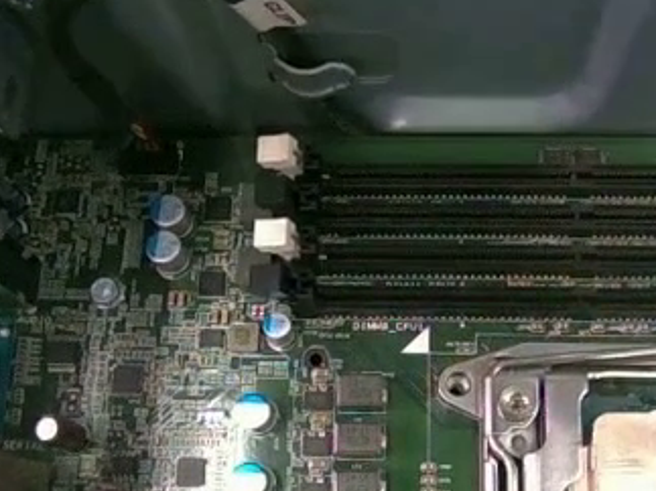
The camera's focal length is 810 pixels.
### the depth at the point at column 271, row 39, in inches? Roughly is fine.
7 inches

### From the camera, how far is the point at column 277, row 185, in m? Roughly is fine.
0.18 meters

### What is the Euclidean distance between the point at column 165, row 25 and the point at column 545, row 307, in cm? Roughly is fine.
10 centimeters

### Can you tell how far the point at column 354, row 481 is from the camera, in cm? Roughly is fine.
17 centimeters

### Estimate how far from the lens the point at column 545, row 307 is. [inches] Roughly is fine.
7 inches

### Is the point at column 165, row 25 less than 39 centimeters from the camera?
yes

